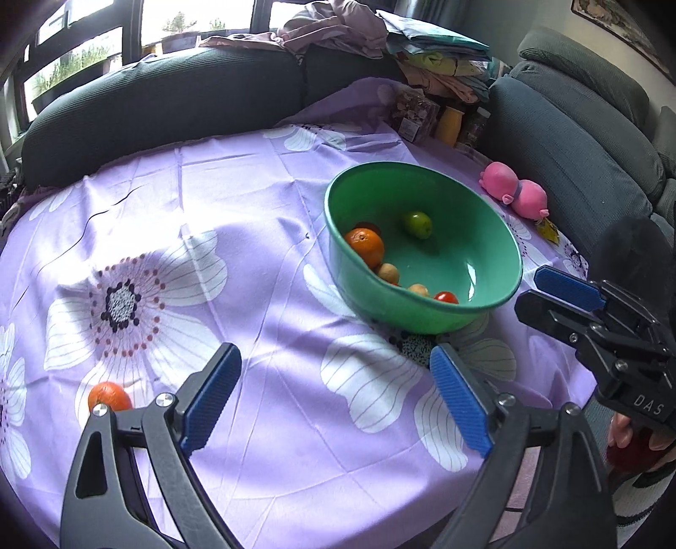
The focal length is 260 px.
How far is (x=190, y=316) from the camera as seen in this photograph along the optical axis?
0.203m

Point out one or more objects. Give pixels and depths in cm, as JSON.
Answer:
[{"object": "green bowl", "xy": [465, 237], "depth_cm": 29.4}, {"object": "purple flowered tablecloth", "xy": [262, 203], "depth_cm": 31.2}, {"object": "pink plush toy", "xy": [513, 192], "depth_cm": 45.4}]

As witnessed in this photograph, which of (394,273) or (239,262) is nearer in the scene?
(239,262)

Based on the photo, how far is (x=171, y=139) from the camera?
0.401 meters

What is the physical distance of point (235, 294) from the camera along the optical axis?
0.717 ft

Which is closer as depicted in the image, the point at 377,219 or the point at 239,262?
the point at 239,262

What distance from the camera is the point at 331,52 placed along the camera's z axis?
1.478ft

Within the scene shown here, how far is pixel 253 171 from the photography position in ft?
1.166

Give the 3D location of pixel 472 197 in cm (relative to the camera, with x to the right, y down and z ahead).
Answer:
(16.2, -9.6, 27.7)

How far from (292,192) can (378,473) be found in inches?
12.44

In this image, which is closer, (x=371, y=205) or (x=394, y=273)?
(x=394, y=273)

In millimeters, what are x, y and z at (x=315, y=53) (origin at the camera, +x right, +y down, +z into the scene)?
(-57, -528, 444)

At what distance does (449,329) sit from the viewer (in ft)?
0.674

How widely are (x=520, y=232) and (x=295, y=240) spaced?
448 millimetres

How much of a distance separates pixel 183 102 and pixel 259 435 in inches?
22.81

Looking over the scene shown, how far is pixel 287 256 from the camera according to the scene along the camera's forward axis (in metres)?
0.226

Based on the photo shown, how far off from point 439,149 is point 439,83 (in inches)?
8.49

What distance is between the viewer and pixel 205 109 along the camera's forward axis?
0.403 meters
